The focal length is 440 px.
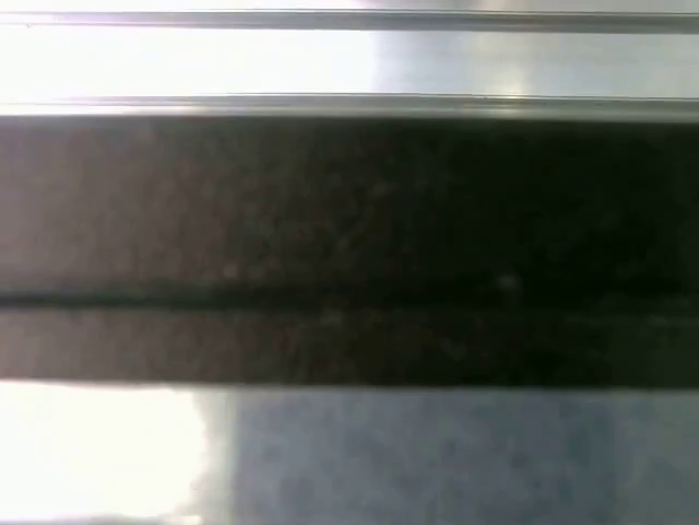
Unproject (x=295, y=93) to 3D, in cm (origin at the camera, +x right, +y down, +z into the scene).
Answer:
(-2.4, -7.9, 19.7)

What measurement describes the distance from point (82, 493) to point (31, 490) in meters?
0.02

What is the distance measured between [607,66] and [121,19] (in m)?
0.22

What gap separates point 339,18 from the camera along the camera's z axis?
19.7 cm

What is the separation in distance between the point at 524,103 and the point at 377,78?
0.222ft

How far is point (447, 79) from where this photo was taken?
0.646 feet

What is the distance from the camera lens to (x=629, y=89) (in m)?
0.20

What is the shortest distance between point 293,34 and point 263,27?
14mm

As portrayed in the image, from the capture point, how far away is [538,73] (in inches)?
7.74

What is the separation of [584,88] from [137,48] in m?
0.21

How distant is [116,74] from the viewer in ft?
0.65

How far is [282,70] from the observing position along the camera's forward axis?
0.20 metres

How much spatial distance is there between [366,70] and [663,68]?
0.14 metres

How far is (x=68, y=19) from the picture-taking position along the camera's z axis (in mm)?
197

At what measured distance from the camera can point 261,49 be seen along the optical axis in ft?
0.65

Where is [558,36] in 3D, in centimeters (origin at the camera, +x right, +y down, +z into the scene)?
(9.7, -10.6, 19.7)

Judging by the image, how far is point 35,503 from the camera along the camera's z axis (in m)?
0.16

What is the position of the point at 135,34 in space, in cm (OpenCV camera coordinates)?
(-9.7, -10.7, 19.7)
